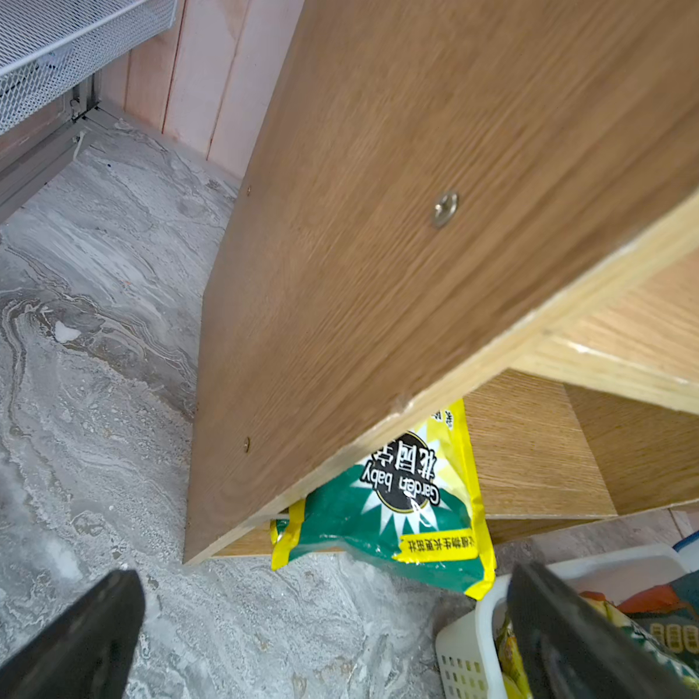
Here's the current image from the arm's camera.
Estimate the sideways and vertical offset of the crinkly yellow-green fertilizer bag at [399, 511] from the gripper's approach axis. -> Right by 3.6 centimeters, down by 6.0 centimeters.
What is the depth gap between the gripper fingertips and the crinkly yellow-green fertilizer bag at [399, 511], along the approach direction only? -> 7.6 centimeters.
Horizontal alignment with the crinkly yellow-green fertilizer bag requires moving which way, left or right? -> Right.
